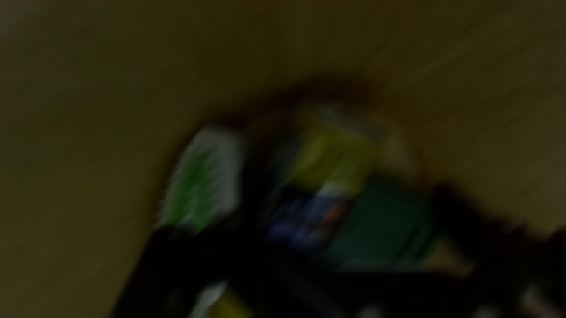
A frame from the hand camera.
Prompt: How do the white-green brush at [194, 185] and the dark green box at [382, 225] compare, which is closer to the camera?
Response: The white-green brush.

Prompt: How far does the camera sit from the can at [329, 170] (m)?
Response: 0.165 m.

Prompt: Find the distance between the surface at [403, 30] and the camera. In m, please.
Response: 0.117 m.

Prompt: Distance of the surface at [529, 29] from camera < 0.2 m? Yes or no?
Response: Yes.

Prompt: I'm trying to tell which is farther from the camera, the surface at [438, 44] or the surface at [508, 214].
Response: The surface at [508, 214].

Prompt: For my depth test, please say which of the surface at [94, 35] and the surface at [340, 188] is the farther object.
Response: The surface at [340, 188].

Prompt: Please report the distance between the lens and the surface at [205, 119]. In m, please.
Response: 0.165 m.

